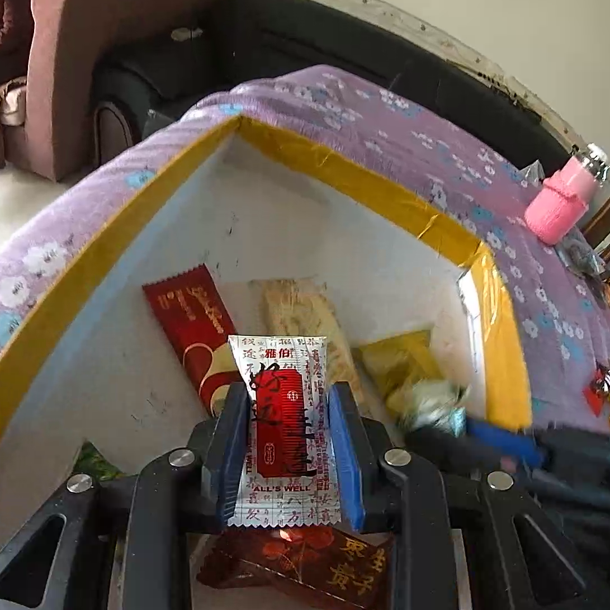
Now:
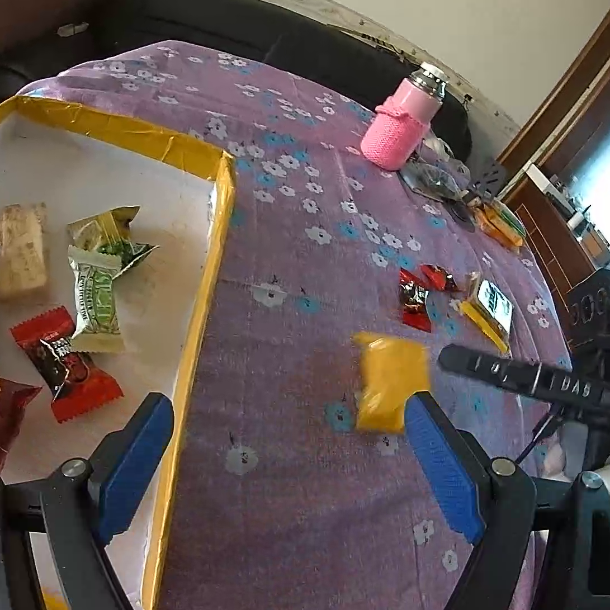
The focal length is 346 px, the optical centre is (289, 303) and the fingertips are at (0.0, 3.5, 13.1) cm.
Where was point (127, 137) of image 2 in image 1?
[384, 202]
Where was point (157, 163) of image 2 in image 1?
[411, 238]
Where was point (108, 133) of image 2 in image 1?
[361, 192]
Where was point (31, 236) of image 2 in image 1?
[328, 332]
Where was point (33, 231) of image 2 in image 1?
[329, 324]
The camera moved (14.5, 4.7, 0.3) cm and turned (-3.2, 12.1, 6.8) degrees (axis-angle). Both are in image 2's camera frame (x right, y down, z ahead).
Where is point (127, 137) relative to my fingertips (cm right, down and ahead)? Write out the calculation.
Match in image 1: (384, 202)
Lens distortion: too large to triangulate
Depth by eye ≈ 24.3 cm
Right of the camera ≈ -13.6 cm
Down from the camera ≈ -14.0 cm
From the fingertips = (right, down, depth) − fingertips = (-13.6, -14.0, 24.3) − (0.0, 3.5, 13.1) = (-13.6, -17.5, 11.2) cm
Between the fingers? no
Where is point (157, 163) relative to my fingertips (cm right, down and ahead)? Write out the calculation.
Match in image 1: (411, 238)
Lens distortion: too large to triangulate
Depth by eye ≈ 25.9 cm
Right of the camera ≈ -11.1 cm
Down from the camera ≈ -11.8 cm
From the fingertips = (right, down, depth) − fingertips = (-11.1, -11.8, 25.9) − (0.0, 3.5, 13.1) = (-11.1, -15.3, 12.8) cm
Between the fingers? no
